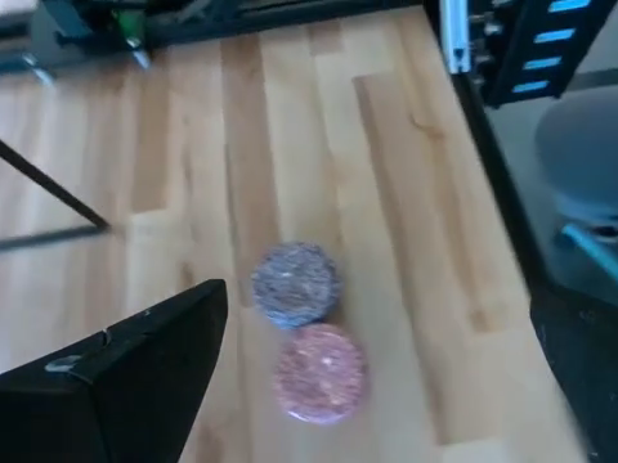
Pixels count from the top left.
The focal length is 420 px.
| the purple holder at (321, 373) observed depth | 26.7 centimetres |
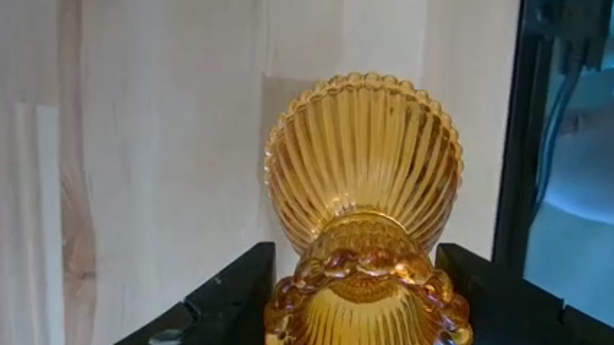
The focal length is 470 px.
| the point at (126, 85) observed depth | 22.3 centimetres |
